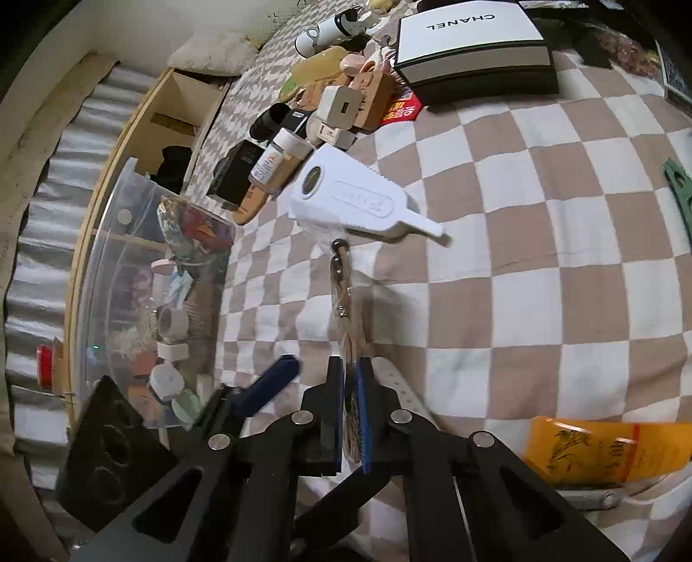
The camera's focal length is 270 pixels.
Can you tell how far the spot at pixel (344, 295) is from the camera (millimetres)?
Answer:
141 millimetres
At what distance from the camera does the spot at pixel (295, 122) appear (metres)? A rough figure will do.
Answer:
0.31 metres
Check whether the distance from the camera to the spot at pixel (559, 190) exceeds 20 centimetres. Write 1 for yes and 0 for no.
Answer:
0
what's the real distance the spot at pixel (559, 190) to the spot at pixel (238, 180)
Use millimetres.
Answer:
398 millimetres
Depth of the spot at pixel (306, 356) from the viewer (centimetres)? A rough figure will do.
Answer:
22 centimetres
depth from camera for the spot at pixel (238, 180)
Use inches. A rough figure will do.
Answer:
14 inches
